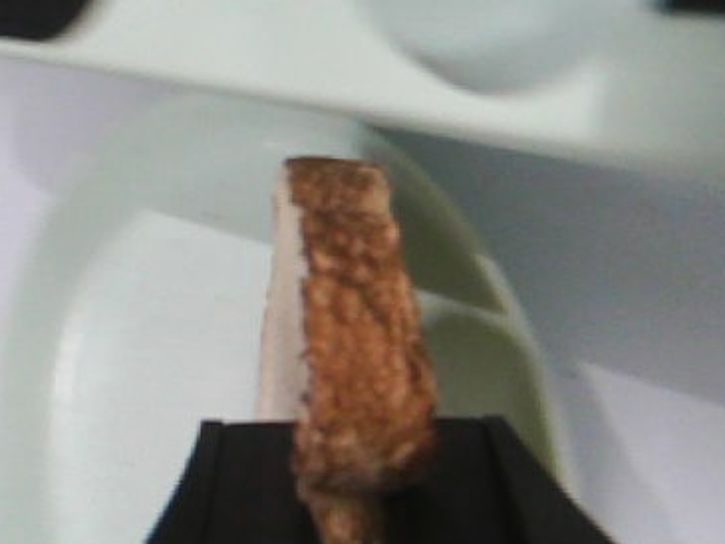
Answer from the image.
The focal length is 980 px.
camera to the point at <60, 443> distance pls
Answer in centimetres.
28.1 centimetres
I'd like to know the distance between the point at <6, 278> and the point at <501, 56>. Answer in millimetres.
265 millimetres
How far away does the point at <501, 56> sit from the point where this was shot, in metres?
0.088 metres
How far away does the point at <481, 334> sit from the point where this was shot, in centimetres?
19.8 centimetres
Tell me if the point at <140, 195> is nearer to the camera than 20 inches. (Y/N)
Y
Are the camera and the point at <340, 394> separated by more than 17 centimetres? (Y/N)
N
